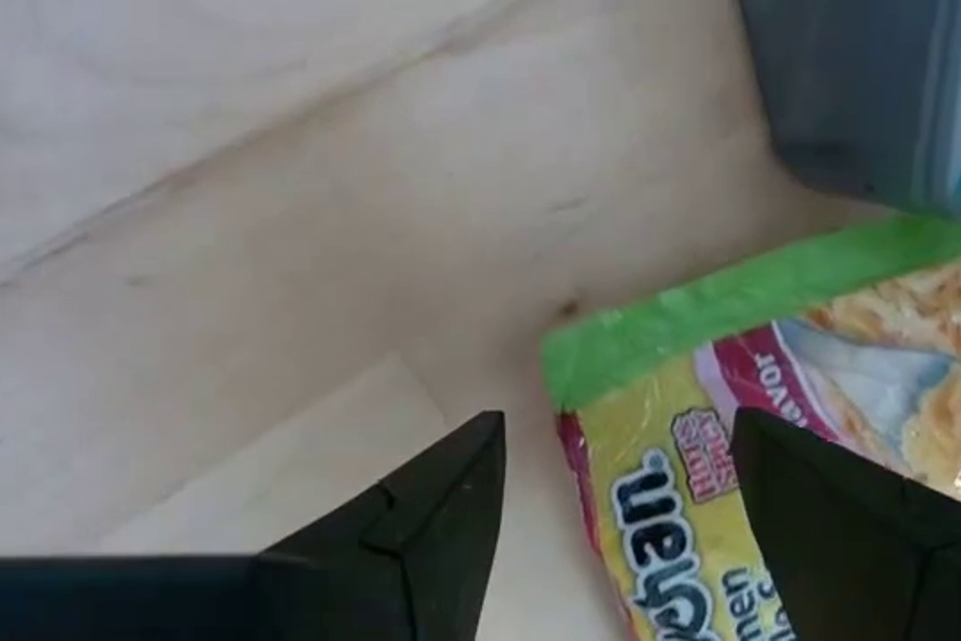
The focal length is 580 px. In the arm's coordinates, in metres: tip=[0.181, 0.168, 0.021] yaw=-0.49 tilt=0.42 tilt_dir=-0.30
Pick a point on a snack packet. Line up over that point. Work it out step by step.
Snack packet: at (887, 357)
Going straight down, the gripper lands at: (585, 402)
Offset right in the picture ~ 0.064 m
Offset up in the picture ~ 0.007 m
Picture right, in the arm's axes = (cos(yaw), sin(yaw)) = (cos(-0.49), sin(-0.49)) = (0.882, -0.471)
Picture up, in the arm's axes = (-sin(yaw), cos(yaw)) = (0.471, 0.882)
Move = offset right * picture right + offset up * picture up = 0.064 * (0.882, -0.471) + 0.007 * (0.471, 0.882) = (0.060, -0.024) m
Target = tip + move = (0.181, 0.168) + (0.060, -0.024) = (0.241, 0.144) m
Length of the move = sqrt(0.060**2 + (-0.024)**2) = 0.065 m
Lined up already (within 0.02 m)? 0.065 >= 0.02, so no
